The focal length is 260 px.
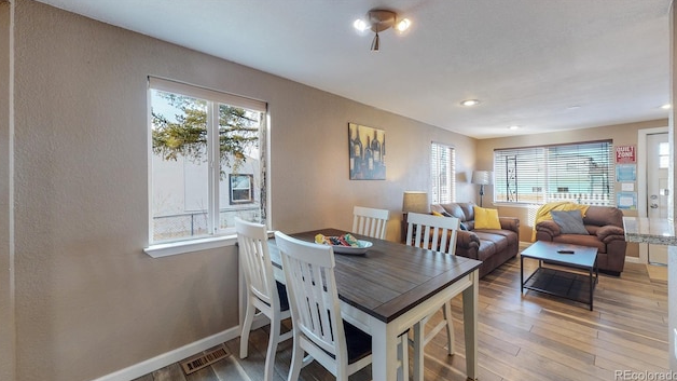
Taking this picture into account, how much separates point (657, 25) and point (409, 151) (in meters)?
2.55

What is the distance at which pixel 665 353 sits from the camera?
1.88 meters

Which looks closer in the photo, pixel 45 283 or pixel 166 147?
pixel 45 283

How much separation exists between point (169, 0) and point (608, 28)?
2588 mm

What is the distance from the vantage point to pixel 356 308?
116cm

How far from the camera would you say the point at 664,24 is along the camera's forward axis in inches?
62.3

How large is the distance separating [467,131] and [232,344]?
484 centimetres

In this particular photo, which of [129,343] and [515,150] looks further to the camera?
[515,150]

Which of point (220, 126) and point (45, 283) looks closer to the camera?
point (45, 283)

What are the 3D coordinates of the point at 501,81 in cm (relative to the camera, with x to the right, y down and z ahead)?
(155, -104, 250)

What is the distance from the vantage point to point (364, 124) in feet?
10.7

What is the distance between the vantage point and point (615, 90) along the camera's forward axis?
2.70m

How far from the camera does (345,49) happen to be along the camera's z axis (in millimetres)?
1906

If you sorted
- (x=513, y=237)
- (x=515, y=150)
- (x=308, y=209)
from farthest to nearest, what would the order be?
(x=515, y=150) > (x=513, y=237) > (x=308, y=209)

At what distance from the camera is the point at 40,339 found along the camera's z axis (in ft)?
4.79

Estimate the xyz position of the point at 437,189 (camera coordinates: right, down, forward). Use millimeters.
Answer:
(1749, -22, 4667)

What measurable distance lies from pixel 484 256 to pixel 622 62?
2195 millimetres

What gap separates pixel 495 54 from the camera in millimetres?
1969

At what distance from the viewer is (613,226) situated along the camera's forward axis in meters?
3.79

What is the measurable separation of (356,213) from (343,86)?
1.29m

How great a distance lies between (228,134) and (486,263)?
11.0 feet

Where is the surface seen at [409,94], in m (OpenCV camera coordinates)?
(0.78, -1.05, 2.89)

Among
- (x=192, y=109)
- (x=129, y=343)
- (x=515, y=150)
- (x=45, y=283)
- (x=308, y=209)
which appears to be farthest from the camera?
(x=515, y=150)
